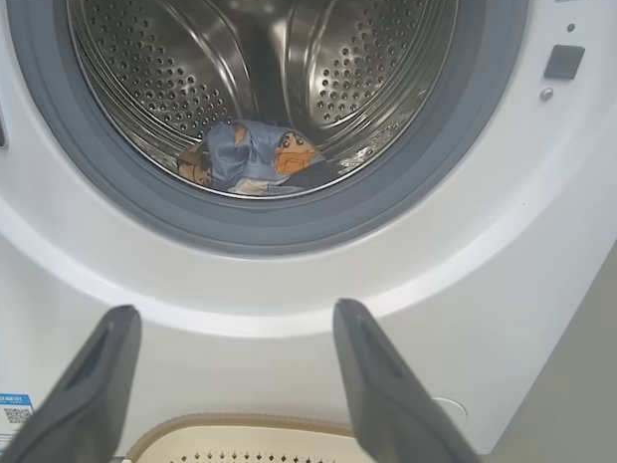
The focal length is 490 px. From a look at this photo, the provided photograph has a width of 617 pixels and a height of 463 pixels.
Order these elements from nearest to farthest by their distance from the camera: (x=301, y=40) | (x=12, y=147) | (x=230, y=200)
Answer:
1. (x=12, y=147)
2. (x=230, y=200)
3. (x=301, y=40)

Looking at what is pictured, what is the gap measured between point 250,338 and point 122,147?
7.72 inches

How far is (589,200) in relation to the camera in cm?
39.2

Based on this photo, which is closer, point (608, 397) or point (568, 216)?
point (568, 216)

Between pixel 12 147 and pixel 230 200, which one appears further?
pixel 230 200

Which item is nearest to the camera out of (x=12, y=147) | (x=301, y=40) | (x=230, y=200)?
(x=12, y=147)

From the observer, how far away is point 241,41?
0.59m

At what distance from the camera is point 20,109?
0.31m

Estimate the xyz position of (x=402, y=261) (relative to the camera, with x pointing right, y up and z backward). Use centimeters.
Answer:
(7.7, -2.5, -42.4)

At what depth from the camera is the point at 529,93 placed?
35.5 cm

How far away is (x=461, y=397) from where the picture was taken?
0.52m

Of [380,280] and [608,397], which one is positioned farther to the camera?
[608,397]

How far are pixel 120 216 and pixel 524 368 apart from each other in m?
0.41

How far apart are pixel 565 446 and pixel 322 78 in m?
0.55

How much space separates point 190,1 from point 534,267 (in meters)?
0.47

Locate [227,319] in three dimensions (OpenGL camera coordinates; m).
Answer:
(-0.073, -0.078, -0.430)

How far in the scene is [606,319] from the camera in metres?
0.85

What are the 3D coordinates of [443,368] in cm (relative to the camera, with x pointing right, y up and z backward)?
(12.7, -13.1, -48.6)

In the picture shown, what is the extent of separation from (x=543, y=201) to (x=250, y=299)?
0.24 m

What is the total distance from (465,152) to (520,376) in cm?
25.7

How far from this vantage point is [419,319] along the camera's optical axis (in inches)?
17.36

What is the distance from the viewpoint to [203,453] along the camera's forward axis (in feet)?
1.51

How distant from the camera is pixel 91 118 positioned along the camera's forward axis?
335 millimetres
